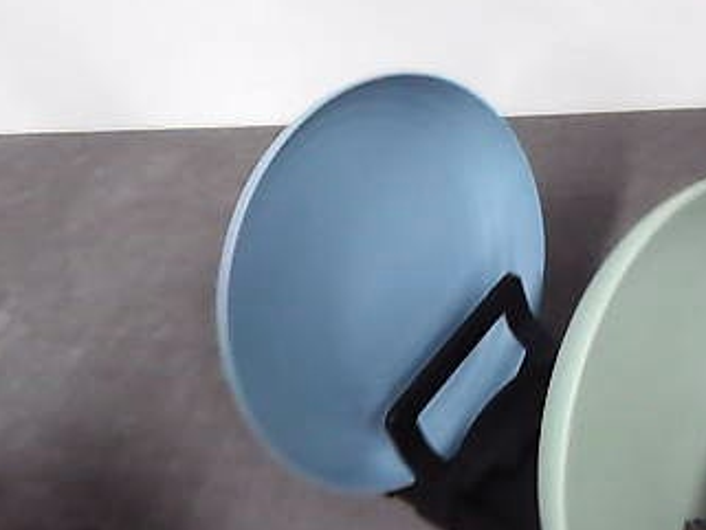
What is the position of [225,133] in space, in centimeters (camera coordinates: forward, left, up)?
(79.9, 10.1, 10.4)

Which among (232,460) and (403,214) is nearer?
(403,214)

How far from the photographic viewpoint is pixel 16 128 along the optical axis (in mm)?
889

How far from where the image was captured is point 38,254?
75.8 centimetres

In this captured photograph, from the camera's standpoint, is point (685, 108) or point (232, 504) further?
point (685, 108)

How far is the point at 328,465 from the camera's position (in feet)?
1.543

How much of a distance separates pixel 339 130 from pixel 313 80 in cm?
30.3

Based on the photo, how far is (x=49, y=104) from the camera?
2.808 ft

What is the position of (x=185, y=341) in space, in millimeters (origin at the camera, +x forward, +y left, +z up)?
(650, 109, -50)

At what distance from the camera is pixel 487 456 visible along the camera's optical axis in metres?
0.501

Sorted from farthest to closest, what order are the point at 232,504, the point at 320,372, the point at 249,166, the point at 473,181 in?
the point at 249,166
the point at 232,504
the point at 473,181
the point at 320,372

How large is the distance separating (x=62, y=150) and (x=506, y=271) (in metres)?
0.465

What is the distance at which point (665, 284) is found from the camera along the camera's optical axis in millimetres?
376

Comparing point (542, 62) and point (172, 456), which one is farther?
point (542, 62)

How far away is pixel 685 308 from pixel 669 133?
11.48 inches

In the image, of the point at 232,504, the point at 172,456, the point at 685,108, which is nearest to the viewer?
the point at 232,504

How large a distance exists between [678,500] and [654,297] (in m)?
0.088

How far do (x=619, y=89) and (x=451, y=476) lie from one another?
0.317 metres

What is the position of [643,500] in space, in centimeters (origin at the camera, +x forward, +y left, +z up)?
(38.1, -11.4, -9.2)

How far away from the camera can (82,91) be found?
0.833 meters

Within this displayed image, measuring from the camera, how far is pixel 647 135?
656 mm

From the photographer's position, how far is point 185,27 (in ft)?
2.460

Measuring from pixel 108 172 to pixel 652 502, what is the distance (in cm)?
55.1
